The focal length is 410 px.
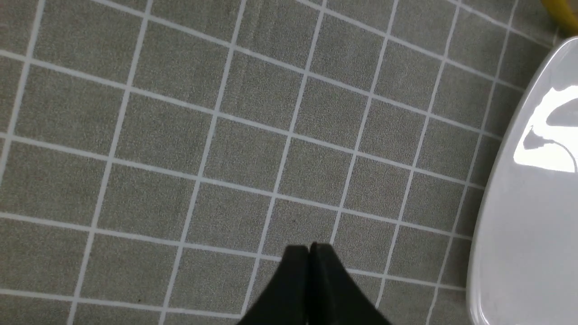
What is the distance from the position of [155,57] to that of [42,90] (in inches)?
2.30

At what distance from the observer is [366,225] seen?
279 millimetres

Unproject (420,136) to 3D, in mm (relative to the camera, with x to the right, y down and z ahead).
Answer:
(91, -22, 287)

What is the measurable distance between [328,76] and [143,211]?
0.138 m

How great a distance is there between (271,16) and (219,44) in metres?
0.037

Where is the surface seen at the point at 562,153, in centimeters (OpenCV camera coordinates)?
(21.7, -1.1, 32.7)

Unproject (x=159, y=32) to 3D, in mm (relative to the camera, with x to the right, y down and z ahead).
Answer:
(-72, -74, 225)

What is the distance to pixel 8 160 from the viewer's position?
0.674 feet

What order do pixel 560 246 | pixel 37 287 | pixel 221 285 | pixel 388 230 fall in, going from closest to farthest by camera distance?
pixel 37 287 → pixel 221 285 → pixel 388 230 → pixel 560 246

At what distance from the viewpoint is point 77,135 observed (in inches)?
8.47

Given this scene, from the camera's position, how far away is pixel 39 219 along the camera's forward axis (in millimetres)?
212

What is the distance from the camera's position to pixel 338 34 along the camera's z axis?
0.261m

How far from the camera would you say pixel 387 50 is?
0.897ft

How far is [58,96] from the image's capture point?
8.30 inches

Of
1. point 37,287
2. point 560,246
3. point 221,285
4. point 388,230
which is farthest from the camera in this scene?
point 560,246

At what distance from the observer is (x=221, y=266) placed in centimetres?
24.7

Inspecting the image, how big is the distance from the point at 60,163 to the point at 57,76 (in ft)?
0.148

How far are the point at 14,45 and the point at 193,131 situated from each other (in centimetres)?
9.6

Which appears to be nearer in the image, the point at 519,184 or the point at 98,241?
the point at 98,241

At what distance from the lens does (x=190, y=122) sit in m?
0.234

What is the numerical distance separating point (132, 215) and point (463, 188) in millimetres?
230

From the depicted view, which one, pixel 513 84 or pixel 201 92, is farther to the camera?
pixel 513 84

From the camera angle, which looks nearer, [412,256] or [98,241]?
[98,241]
